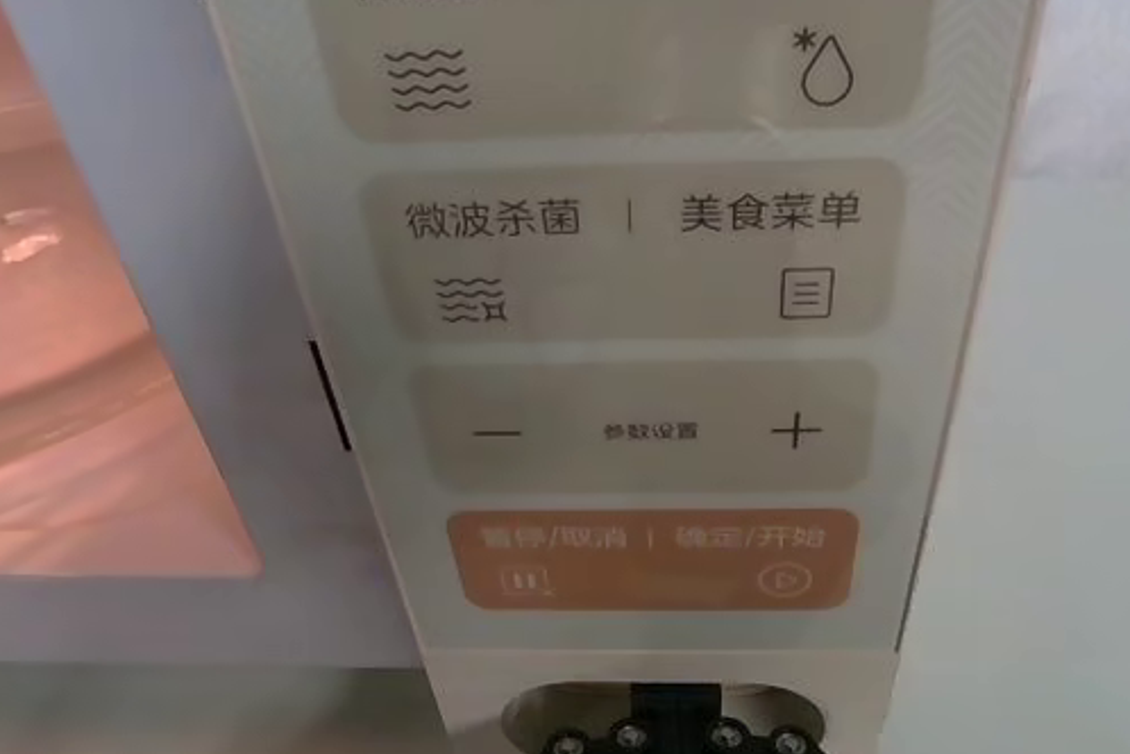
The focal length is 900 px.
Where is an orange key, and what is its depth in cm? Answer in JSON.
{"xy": [652, 559], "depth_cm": 13.2}
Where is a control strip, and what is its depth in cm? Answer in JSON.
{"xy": [629, 223], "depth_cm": 9.8}
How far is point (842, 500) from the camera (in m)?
0.12
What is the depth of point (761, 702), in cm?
16.3
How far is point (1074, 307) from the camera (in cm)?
32.0
